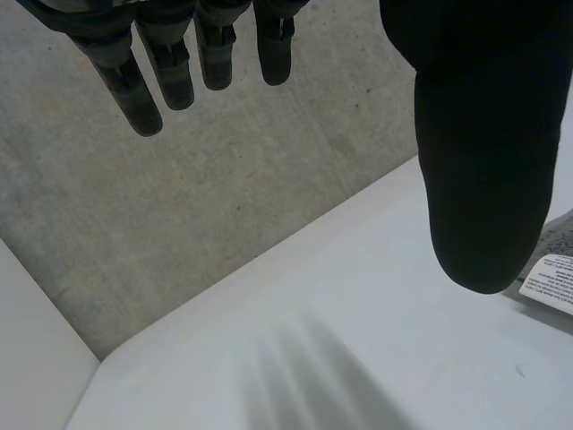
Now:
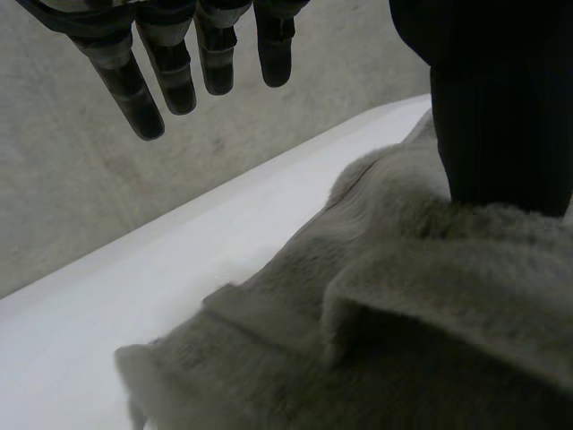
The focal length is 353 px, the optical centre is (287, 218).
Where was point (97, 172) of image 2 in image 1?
[324, 149]
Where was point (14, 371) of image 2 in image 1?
[351, 285]
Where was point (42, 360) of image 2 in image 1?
[370, 278]
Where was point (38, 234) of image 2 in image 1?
[287, 201]
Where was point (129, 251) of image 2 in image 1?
[368, 211]
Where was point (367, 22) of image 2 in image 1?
out of view
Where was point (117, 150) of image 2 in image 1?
[338, 130]
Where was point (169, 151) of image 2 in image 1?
[377, 126]
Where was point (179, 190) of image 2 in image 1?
[385, 160]
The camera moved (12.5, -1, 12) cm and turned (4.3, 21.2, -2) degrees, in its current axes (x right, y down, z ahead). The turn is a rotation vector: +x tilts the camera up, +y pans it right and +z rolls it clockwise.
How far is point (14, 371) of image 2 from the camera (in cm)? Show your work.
In image 1: (351, 285)
Lens distortion: small
Without the rotation = (351, 285) rotated by (-4.3, -21.2, 2) degrees = (216, 313)
Shift in x = 216 − 14 = 202 px
Pixels from centre = 216 − 287 = -71 px
Depth = (focal length × move right − pixels from centre × move ahead) / shift = (353 × 12.5 − (-71) × 12) / 202 = (4412.5 − (-852)) / 202 = 5264.5 / 202 = 26.1 cm
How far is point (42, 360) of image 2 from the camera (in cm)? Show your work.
In image 1: (370, 278)
Lens distortion: small
Without the rotation = (370, 278) rotated by (-4.3, -21.2, 2) degrees = (235, 305)
Shift in x = 235 − 42 = 193 px
Pixels from centre = 235 − 287 = -52 px
Depth = (focal length × move right − pixels from centre × move ahead) / shift = (353 × 12.5 − (-52) × 12) / 193 = (4412.5 − (-624)) / 193 = 5036.5 / 193 = 26.1 cm
